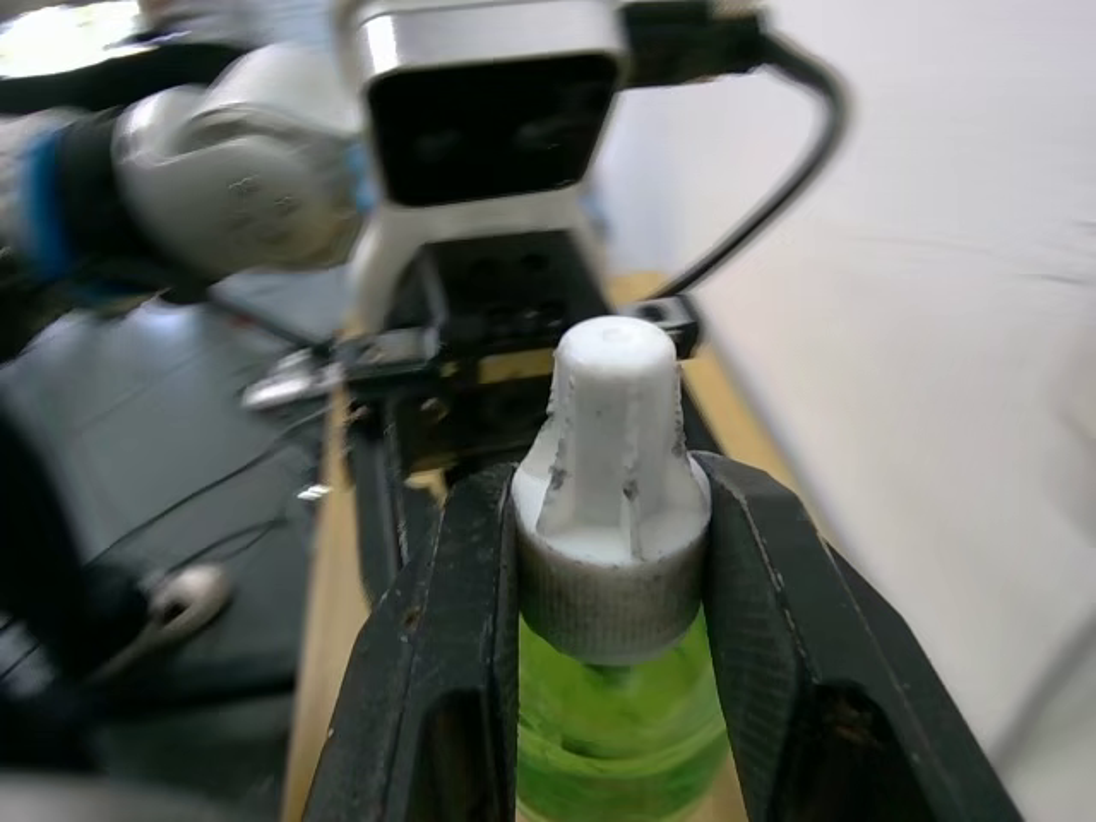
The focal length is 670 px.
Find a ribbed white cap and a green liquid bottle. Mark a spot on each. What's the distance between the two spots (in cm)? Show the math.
Ribbed white cap: at (610, 488), depth ~ 8.0 cm
Green liquid bottle: at (619, 744), depth ~ 10.1 cm
Difference in the image plane ~ 4.2 cm
Depth difference = 10.1 - 8.0 = 2.1 cm
Total distance = sqrt(difference in the image plane**2 + depth difference**2) = sqrt(4.2**2 + 2.1**2) = 4.7 cm
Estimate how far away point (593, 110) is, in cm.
12.4
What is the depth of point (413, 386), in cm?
13.7
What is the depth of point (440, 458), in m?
0.14
